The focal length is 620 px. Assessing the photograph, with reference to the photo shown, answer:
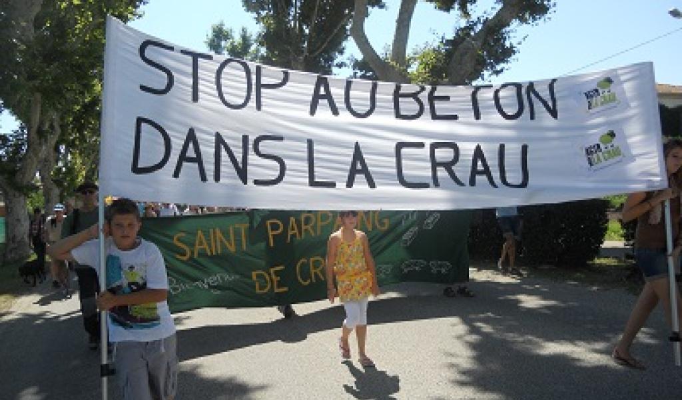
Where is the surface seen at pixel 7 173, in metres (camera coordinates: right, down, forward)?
(-10.57, -0.83, 19.58)

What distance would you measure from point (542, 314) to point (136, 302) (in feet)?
18.1

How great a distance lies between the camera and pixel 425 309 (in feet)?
26.7

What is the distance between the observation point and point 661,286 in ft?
15.7

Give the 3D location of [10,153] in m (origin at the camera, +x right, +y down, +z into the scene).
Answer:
(-14.20, -1.99, 26.52)

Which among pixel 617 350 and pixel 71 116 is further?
pixel 71 116

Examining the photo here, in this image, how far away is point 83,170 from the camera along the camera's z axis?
40625 millimetres

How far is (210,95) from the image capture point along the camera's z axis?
4.20 m

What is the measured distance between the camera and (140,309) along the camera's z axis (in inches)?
140

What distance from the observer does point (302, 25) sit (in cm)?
2402

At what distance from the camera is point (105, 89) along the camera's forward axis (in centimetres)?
371

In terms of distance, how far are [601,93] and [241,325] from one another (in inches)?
193

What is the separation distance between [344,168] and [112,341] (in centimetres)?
191

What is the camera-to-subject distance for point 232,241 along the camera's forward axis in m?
7.68

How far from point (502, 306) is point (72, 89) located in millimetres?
13954

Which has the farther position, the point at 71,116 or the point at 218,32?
the point at 218,32

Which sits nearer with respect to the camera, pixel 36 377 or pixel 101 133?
pixel 101 133

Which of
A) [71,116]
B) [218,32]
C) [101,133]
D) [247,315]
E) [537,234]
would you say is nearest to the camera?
[101,133]

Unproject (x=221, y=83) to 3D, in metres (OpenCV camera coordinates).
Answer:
(-0.83, -0.81, 4.29)

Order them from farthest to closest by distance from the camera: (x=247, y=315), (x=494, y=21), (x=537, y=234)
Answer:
1. (x=494, y=21)
2. (x=537, y=234)
3. (x=247, y=315)

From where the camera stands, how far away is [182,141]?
3.98m

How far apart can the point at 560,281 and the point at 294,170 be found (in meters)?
7.08

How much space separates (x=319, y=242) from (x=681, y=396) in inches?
188
